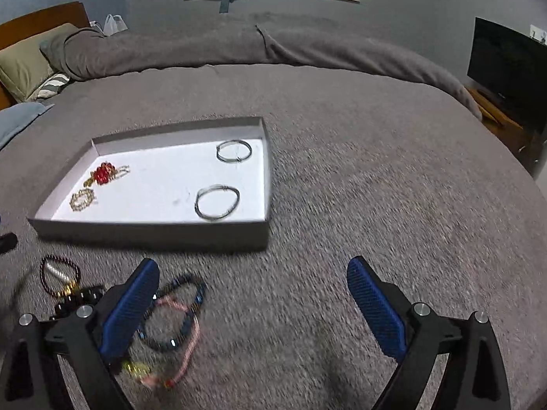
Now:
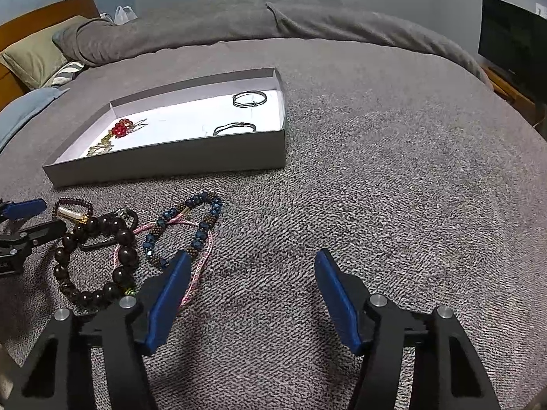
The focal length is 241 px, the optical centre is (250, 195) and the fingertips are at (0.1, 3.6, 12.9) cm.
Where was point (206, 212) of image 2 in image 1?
[192, 296]
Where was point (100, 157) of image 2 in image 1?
[83, 225]
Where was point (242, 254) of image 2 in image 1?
[226, 342]
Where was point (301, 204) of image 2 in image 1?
[281, 296]
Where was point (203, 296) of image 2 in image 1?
[193, 374]
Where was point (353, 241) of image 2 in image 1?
[327, 328]
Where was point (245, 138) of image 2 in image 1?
[228, 227]
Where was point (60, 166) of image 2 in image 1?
[44, 222]
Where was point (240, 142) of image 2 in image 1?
[223, 230]
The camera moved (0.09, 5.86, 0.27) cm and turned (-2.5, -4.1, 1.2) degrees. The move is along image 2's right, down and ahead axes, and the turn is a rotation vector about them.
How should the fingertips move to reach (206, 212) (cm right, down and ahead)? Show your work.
In image 1: (192, 296)
Lens distortion: too large to triangulate
Depth ≈ 17.7 cm
Right of the camera = (x − centre x) × depth ÷ focal length = (206 − 250) × 17.7 ÷ 241 = -3.2 cm
Down from the camera = (y − centre y) × depth ÷ focal length = (212 − 195) × 17.7 ÷ 241 = 1.2 cm
Offset = (right, down, depth) − fingertips = (-3.2, 1.2, 17.7) − (0.1, 3.6, 12.9) = (-3.3, -2.4, 4.8) cm
Would the fingertips close on that exact spot? no
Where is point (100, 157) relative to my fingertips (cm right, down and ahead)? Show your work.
In image 1: (83, 225)
Lens distortion: too large to triangulate
Depth ≈ 19.6 cm
Right of the camera ≈ -14.3 cm
Down from the camera ≈ -3.7 cm
Offset = (right, down, depth) − fingertips = (-14.3, -3.7, 19.6) − (0.1, 3.6, 12.9) = (-14.4, -7.3, 6.7) cm
Would the fingertips close on that exact spot? no
